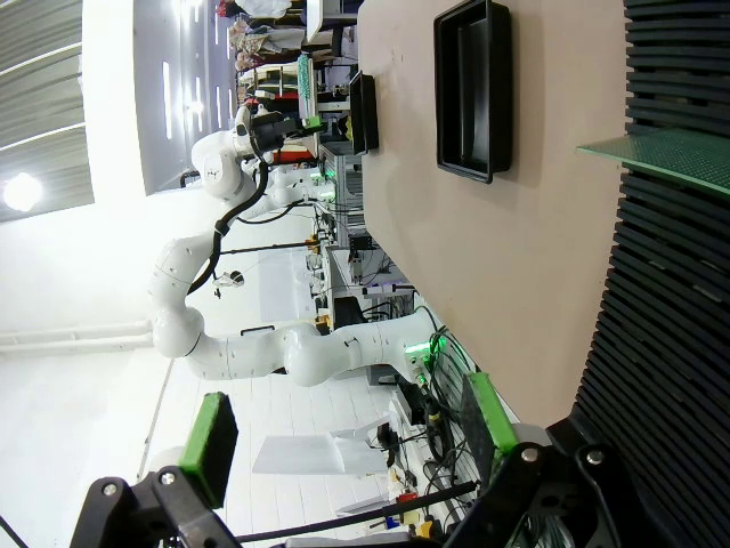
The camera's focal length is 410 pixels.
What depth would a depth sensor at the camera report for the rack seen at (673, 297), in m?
Around 0.19 m
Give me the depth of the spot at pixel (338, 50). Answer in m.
Around 4.21 m
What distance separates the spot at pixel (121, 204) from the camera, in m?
Around 3.74 m
